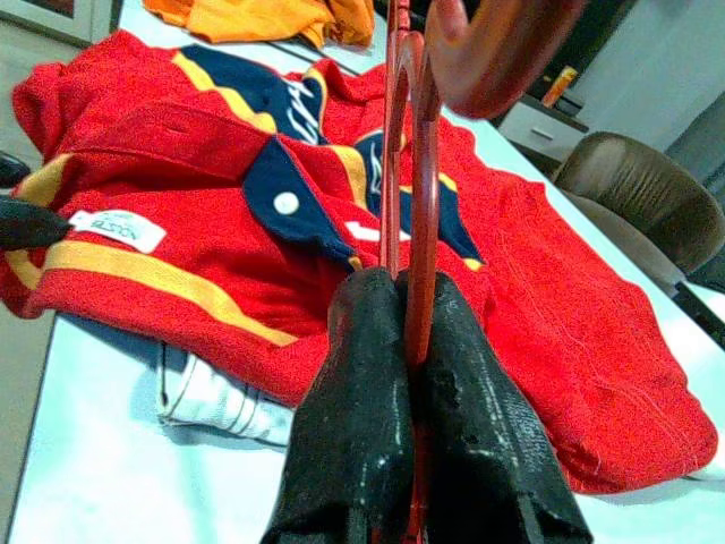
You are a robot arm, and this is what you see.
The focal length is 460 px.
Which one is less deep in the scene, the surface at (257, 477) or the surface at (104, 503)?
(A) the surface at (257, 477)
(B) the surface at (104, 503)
B
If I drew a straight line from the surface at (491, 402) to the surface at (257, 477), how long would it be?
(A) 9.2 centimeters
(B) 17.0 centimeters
B
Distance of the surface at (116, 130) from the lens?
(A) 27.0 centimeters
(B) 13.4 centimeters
A
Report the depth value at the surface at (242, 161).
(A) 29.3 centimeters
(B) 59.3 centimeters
A
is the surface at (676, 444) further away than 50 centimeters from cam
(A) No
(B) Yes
A
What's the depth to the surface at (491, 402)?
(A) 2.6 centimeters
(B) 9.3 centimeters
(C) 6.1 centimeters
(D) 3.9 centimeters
C
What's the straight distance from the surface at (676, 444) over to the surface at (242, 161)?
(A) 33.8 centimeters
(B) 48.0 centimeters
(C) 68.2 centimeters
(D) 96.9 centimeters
A
